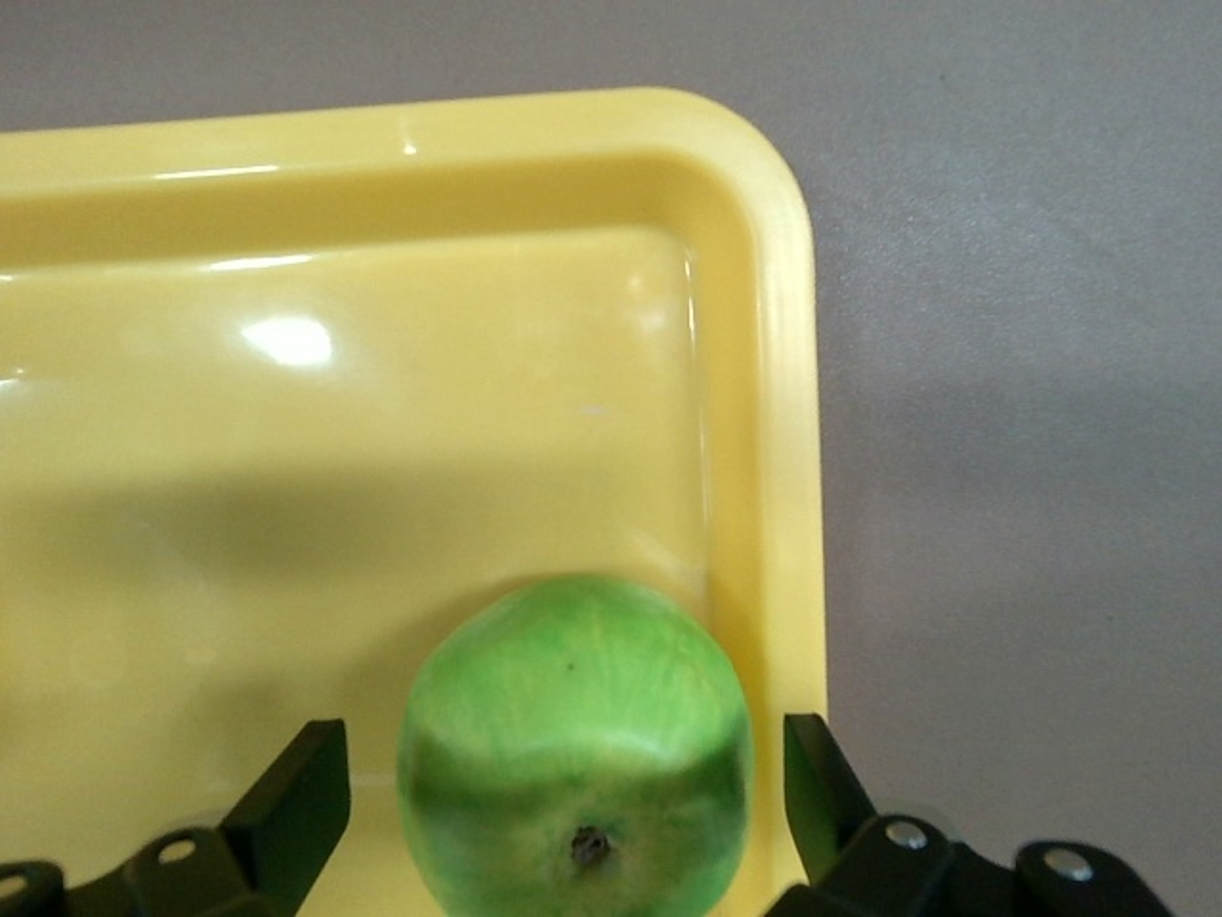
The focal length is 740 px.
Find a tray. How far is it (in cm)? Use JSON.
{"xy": [358, 371], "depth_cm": 19.4}
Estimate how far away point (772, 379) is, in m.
0.16
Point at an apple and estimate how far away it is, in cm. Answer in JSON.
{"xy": [575, 736], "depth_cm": 13.4}
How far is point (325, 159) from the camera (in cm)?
16.1
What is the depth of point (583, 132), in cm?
15.8
